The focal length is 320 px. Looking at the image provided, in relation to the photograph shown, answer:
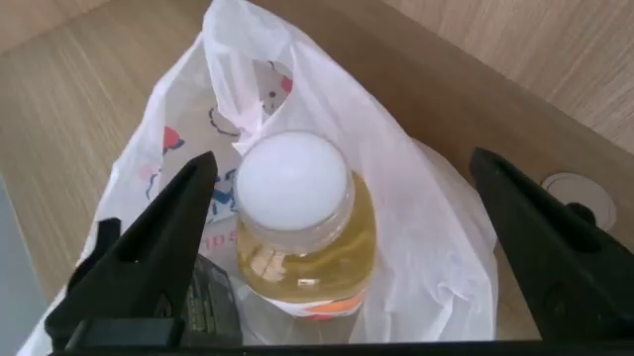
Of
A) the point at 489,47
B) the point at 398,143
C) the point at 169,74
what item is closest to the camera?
the point at 398,143

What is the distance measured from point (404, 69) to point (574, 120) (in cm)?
16.5

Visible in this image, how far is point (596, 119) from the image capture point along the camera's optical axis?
278 millimetres

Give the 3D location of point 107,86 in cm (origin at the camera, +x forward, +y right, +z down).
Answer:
(36.5, -23.8, -10.2)

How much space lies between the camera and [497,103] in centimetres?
31.8

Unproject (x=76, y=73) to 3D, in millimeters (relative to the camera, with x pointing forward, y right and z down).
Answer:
(380, -284, -121)

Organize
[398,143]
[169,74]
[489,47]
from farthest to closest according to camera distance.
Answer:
[489,47] > [169,74] > [398,143]

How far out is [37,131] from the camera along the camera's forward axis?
1.120ft

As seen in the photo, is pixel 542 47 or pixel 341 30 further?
pixel 341 30

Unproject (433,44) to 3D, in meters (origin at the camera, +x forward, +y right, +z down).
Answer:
(0.359, 0.130, -0.147)

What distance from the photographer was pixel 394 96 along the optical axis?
337mm

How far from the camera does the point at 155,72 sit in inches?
14.54

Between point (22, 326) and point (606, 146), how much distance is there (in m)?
0.50

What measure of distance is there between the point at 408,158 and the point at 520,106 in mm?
206

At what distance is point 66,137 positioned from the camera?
1.095ft

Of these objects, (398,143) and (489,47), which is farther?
(489,47)

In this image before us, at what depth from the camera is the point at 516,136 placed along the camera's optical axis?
301 millimetres

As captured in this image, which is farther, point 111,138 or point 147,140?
point 111,138

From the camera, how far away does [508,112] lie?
31.3 cm

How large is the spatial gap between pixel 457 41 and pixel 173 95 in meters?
0.29

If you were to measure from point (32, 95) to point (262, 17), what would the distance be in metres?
0.32

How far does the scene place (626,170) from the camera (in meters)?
0.27

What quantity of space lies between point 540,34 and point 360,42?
0.573 ft
